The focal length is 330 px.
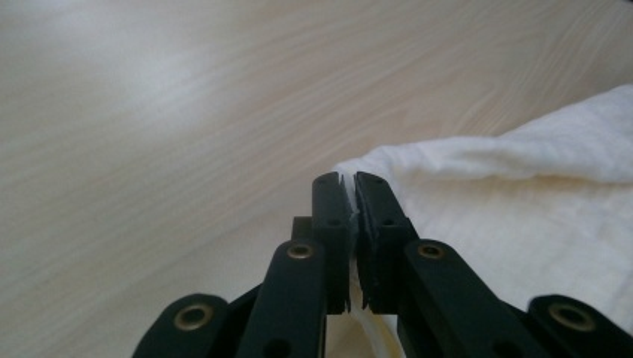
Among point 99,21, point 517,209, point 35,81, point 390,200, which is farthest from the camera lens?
point 99,21

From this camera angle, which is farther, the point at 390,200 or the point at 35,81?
the point at 35,81

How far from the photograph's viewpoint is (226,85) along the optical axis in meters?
0.21

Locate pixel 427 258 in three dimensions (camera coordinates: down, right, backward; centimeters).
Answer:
(1.6, 2.2, -6.4)

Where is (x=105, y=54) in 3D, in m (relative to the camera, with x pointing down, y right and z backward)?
(-0.085, -0.143, -0.218)

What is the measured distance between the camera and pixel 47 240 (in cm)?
14.0

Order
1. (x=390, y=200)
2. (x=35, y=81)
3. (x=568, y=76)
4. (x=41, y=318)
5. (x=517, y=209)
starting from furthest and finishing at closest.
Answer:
(x=568, y=76), (x=35, y=81), (x=517, y=209), (x=41, y=318), (x=390, y=200)

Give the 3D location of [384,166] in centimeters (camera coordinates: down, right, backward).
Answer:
(-0.7, 3.4, -16.6)

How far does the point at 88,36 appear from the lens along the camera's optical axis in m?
0.23

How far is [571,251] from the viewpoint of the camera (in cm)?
16.3

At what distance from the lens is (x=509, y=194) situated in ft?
0.56

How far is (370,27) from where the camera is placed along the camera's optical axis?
10.91 inches

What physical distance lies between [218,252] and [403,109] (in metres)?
0.15

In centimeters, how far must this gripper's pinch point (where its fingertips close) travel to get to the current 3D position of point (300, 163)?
7.2

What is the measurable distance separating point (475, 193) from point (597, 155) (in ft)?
0.24

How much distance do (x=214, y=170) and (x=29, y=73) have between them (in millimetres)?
140

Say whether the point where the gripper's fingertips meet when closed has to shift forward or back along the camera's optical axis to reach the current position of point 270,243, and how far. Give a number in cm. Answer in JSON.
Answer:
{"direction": "forward", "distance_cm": 3.7}

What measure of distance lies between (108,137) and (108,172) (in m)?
0.02

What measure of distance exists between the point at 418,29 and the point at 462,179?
0.571ft

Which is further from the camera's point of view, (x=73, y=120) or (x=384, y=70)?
(x=384, y=70)

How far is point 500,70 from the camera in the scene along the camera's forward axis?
26.1cm

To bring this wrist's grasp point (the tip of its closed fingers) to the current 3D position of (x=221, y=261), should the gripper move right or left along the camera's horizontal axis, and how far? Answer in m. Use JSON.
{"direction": "left", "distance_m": 0.052}

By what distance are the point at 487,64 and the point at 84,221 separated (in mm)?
295

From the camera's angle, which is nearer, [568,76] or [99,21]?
[99,21]

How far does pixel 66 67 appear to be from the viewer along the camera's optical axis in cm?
20.5

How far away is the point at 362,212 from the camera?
0.279ft

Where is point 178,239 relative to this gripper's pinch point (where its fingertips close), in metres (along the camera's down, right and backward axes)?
(0.020, -0.072, -0.033)
